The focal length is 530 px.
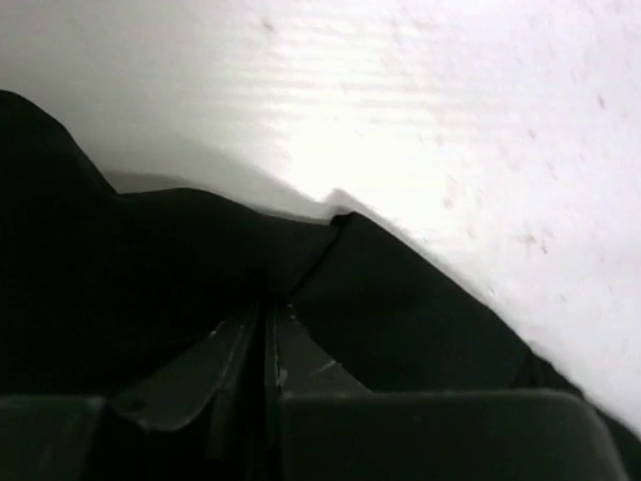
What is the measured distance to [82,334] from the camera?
135mm

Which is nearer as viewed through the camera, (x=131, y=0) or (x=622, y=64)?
(x=131, y=0)

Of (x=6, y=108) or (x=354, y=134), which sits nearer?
(x=6, y=108)

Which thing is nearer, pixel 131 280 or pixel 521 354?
pixel 131 280

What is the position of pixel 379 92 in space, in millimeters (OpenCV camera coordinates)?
(14, -36, 131)

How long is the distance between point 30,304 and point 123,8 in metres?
0.075

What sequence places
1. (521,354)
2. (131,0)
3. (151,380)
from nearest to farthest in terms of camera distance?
(151,380)
(131,0)
(521,354)

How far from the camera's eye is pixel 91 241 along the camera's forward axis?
0.127 metres

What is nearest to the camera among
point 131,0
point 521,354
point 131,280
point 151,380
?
point 151,380

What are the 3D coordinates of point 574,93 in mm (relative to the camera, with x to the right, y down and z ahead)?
(68, -40, 146)

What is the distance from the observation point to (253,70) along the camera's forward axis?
0.121 metres

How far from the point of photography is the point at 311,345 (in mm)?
103

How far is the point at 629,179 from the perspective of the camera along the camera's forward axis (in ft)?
0.543

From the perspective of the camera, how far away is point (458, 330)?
0.172 meters

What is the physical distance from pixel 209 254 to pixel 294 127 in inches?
1.53

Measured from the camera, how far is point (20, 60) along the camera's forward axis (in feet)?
0.351

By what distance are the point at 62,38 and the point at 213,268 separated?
6.3 cm

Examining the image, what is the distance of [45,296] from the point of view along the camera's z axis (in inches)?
5.06

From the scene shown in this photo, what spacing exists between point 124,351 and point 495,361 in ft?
0.398

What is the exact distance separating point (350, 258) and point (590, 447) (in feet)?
0.386

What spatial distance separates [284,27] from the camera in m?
0.118

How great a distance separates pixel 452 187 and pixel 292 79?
0.056 m

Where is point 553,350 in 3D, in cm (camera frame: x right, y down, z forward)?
(8.4, 4.0, 19.4)
